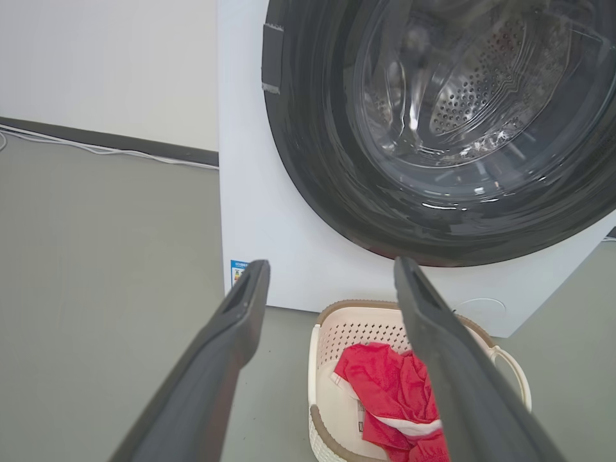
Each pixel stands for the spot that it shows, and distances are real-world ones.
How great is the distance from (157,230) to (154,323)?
285 millimetres

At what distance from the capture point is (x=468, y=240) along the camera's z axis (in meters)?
0.48

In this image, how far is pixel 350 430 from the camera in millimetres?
490

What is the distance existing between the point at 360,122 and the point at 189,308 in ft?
1.61

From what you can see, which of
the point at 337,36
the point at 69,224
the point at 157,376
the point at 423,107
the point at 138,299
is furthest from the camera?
the point at 69,224

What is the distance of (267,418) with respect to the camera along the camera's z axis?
1.658 feet

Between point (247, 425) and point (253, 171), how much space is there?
1.311ft

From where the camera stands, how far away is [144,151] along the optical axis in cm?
121.2

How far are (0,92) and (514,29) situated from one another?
1540mm

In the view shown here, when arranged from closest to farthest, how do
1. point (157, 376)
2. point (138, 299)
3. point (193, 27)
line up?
point (157, 376)
point (138, 299)
point (193, 27)

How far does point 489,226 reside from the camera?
464mm

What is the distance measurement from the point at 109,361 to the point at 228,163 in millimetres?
396

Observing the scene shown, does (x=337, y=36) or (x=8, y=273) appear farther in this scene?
(x=8, y=273)

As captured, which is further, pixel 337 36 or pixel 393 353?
pixel 393 353

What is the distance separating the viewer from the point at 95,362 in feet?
1.79

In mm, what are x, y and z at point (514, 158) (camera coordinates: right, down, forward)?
(309, -109, 448)

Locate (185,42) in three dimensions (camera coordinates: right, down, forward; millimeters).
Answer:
(-372, -579, 1013)

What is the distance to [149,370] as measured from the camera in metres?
0.55

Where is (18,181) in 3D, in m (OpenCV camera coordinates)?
(-0.773, -0.133, 0.890)

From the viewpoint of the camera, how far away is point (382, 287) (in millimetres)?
605

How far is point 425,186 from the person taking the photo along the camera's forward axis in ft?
1.54

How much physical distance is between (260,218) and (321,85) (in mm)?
236

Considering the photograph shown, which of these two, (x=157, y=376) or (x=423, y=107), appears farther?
(x=157, y=376)
